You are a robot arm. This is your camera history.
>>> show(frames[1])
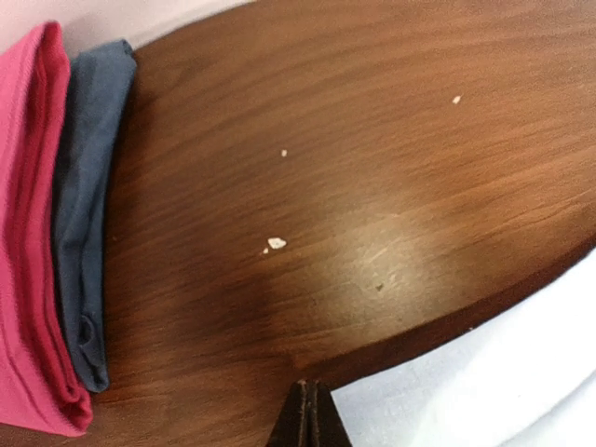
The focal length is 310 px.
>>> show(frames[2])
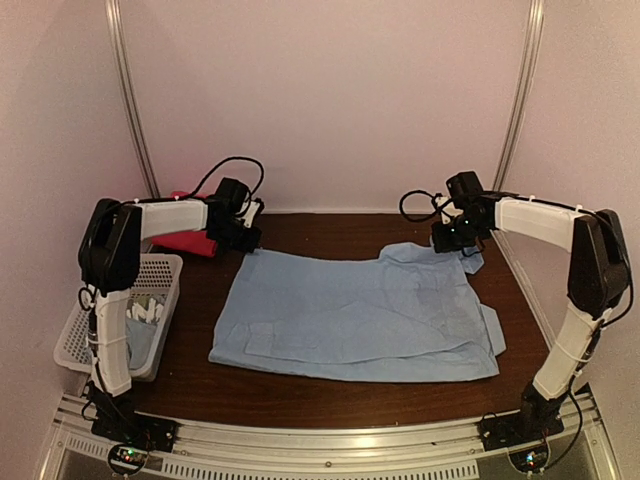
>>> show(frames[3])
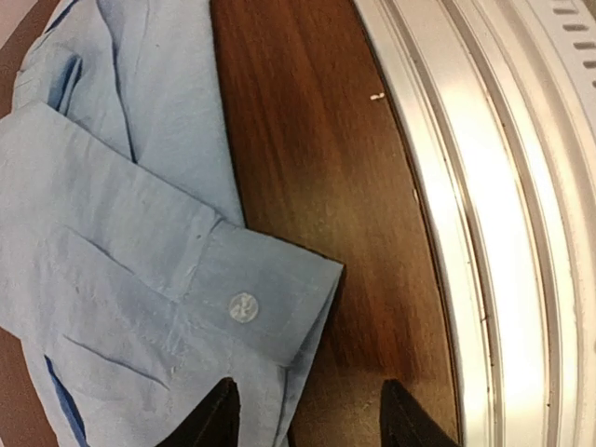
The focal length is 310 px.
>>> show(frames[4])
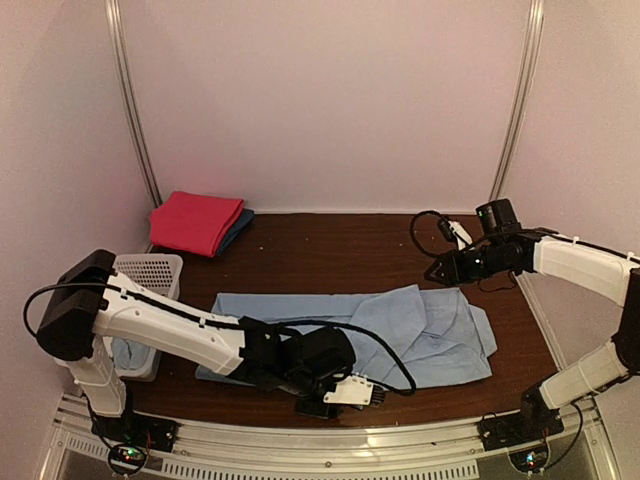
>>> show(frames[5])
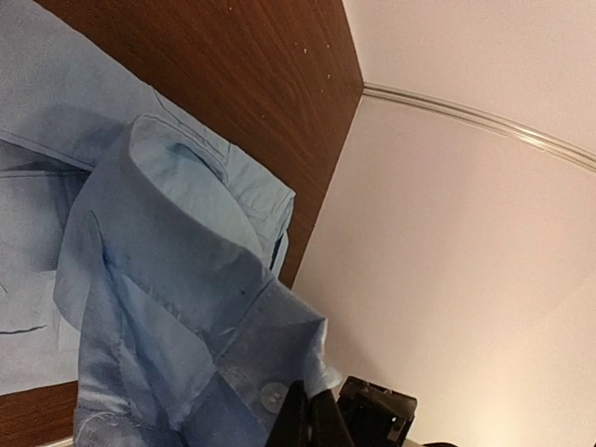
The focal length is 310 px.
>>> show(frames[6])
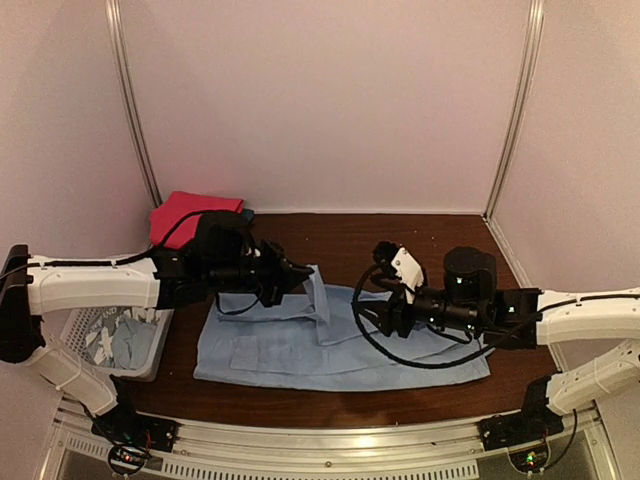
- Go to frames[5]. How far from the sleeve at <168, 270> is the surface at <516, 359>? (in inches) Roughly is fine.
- 30 inches
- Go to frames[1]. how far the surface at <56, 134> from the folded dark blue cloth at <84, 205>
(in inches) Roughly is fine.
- 2 inches
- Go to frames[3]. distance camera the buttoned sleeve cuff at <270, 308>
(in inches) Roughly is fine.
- 5 inches
